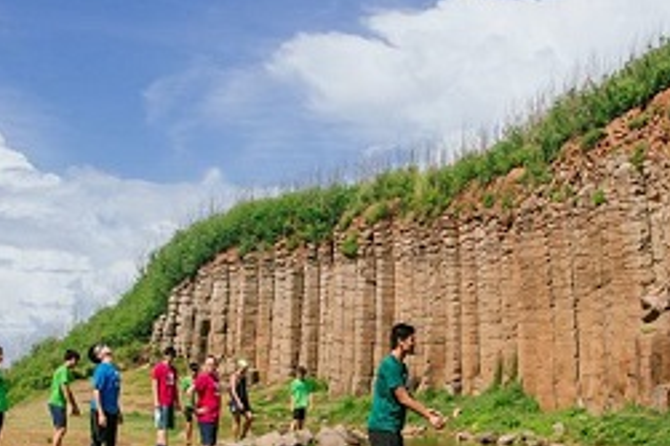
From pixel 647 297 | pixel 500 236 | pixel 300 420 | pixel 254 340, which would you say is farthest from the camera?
pixel 254 340

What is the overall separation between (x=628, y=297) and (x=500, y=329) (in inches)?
239

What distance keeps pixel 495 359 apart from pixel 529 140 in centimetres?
910

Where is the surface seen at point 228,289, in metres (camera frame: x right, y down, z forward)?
(-4.86, 3.08, 49.78)

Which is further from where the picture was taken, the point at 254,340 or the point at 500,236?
the point at 254,340

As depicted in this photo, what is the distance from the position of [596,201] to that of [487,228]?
17.7ft

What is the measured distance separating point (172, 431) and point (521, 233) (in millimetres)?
13657

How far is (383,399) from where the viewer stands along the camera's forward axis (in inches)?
488

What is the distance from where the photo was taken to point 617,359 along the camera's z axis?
31104 millimetres

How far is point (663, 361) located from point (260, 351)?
21649 mm

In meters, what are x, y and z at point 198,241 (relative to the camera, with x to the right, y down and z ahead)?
(-6.53, 0.94, 52.67)

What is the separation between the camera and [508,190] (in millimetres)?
38865

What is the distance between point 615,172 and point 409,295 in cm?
1009

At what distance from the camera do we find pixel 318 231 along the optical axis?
46.5m

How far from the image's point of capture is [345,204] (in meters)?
46.8

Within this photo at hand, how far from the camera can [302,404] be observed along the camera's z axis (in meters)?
25.7

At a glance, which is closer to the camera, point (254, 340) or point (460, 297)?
point (460, 297)

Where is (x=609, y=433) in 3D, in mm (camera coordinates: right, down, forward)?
(7073, 5429, 27703)

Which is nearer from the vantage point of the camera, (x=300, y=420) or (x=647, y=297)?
(x=300, y=420)

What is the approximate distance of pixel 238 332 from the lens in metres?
48.0

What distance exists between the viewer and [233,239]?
51.1 m

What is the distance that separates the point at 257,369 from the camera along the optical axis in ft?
153

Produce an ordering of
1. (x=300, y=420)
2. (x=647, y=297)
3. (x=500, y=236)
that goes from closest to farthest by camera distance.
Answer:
(x=300, y=420) < (x=647, y=297) < (x=500, y=236)
